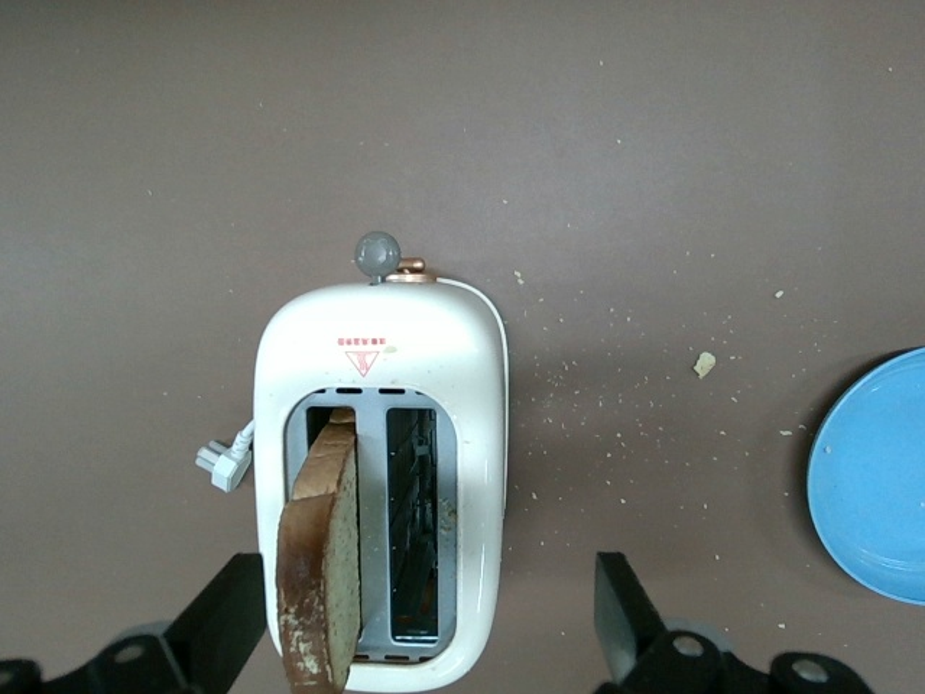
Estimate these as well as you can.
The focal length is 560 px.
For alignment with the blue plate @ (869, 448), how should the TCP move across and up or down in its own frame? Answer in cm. Right 31.7 centimetres, down 3.3 centimetres
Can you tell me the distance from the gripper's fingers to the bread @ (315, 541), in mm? Approximately 78 millimetres
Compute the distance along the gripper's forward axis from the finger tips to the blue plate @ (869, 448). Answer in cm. Approximately 25.8 centimetres
